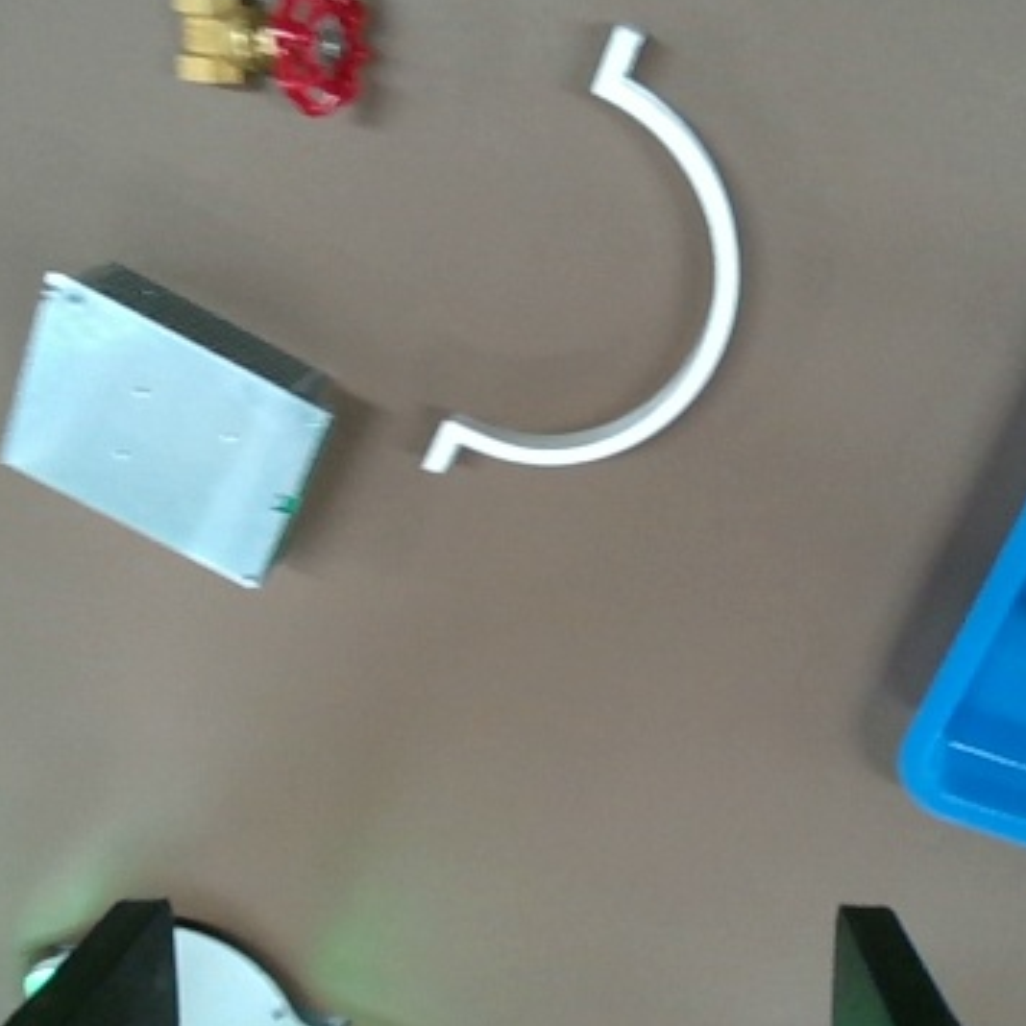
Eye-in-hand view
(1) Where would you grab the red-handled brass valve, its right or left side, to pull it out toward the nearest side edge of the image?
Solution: Left
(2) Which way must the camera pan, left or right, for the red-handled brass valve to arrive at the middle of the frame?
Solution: Left
